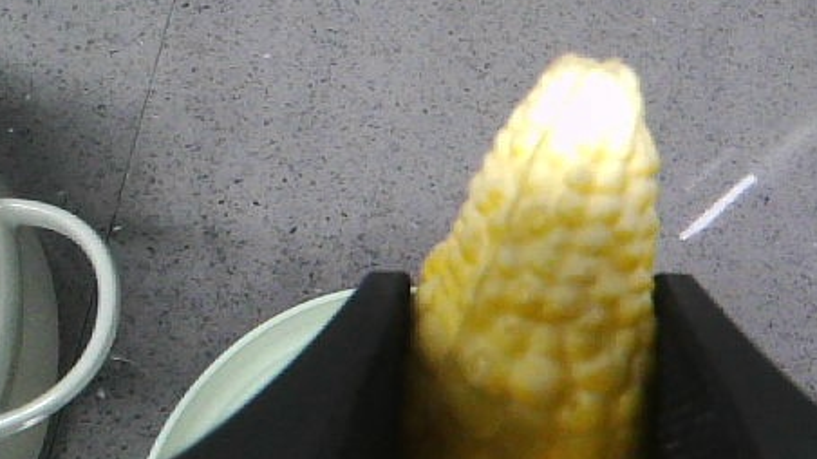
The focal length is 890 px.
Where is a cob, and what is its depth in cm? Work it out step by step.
Pixel: (530, 356)
Edges: (413, 316), (652, 320)
Apparent size = √((652 − 413)² + (320 − 316)²) = 239 px
Physical size ≈ 2.9 cm
Distance from the camera = focal length × physical size ÷ apparent size = 890 × 2.9 ÷ 239 = 10.8 cm
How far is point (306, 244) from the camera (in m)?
0.426
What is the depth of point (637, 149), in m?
0.103
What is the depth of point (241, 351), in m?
0.379
